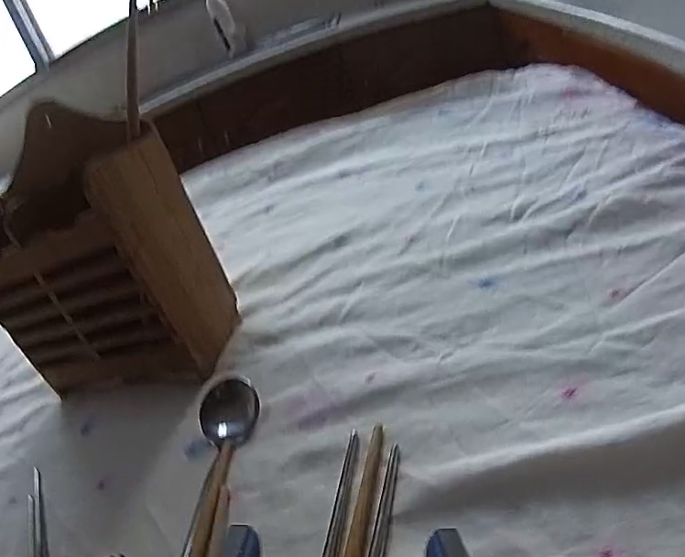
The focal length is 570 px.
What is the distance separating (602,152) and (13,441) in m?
0.473

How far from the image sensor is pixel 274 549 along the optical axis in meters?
0.200

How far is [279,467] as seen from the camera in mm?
237

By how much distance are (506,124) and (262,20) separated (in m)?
1.476

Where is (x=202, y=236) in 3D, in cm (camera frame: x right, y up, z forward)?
(-8.3, 2.7, 33.0)

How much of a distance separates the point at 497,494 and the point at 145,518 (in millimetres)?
163

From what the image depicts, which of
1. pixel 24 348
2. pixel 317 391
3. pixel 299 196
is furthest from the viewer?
pixel 299 196

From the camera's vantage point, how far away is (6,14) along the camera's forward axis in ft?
5.786

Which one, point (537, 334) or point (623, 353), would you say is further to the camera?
point (537, 334)

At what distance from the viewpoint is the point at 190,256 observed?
1.038 ft

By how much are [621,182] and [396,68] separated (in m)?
1.005

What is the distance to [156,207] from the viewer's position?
0.968 ft

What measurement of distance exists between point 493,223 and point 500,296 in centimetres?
7.8

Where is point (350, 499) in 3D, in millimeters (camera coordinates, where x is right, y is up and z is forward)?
(3, -86, 210)

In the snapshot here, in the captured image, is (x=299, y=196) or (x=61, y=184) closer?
(x=61, y=184)

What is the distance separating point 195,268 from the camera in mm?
320

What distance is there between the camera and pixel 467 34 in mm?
1190

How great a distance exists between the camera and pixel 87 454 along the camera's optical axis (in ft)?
0.969

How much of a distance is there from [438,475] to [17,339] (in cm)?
29.5

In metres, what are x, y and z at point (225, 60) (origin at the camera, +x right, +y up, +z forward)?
(-0.348, 0.685, 1.624)

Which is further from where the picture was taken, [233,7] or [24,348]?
[233,7]

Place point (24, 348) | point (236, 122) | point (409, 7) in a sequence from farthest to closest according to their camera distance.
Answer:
1. point (236, 122)
2. point (409, 7)
3. point (24, 348)

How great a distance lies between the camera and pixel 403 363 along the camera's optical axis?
0.875ft
